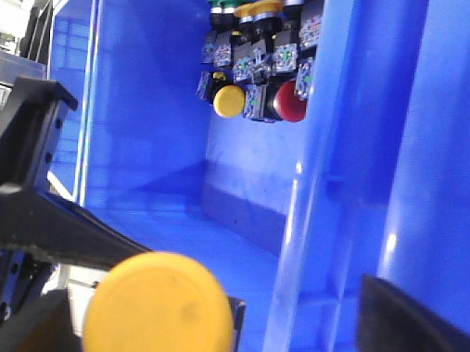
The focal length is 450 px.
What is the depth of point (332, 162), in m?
0.173
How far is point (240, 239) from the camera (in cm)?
49.3
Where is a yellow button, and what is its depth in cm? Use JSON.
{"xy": [158, 328], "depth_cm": 9.7}
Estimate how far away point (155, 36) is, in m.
0.566
